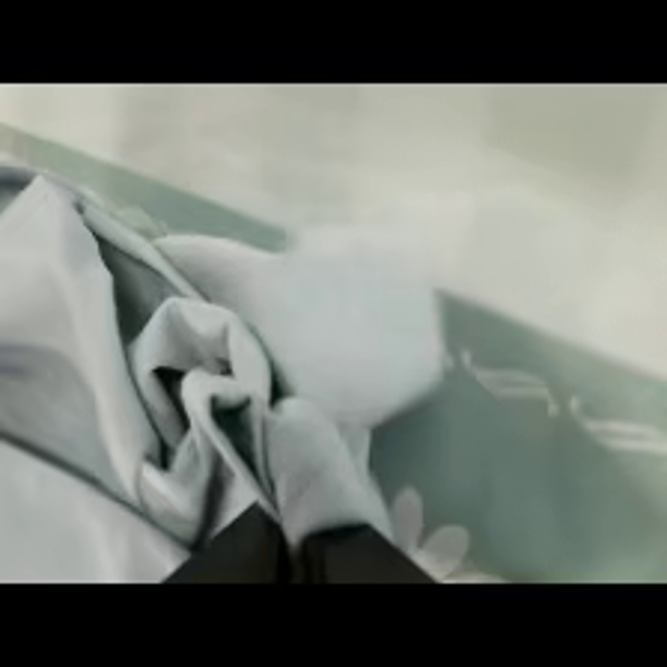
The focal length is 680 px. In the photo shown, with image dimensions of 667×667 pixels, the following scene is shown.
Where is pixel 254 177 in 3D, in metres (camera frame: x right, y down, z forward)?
(-0.013, -0.072, 0.255)

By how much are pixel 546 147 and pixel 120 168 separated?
19.1cm

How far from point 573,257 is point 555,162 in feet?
0.09

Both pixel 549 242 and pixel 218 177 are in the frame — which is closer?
pixel 549 242

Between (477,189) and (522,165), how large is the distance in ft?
0.05

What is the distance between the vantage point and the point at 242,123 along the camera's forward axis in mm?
249

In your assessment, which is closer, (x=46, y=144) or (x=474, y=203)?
(x=474, y=203)

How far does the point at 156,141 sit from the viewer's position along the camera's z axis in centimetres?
28.3

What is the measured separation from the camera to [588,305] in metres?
0.19

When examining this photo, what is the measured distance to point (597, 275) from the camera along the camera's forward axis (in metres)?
0.19

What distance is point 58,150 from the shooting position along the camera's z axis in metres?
0.33

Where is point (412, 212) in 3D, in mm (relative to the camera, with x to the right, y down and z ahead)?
(39, -50, 217)

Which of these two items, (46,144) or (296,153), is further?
(46,144)

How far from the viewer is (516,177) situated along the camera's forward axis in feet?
0.63

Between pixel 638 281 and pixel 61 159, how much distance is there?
264 millimetres

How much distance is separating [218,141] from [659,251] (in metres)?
0.16

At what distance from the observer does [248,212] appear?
10.30 inches

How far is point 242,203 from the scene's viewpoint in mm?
263

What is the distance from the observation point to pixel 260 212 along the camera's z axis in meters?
0.26

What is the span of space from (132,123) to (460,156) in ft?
0.50

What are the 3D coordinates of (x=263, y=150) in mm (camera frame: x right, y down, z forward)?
(-9, -80, 247)
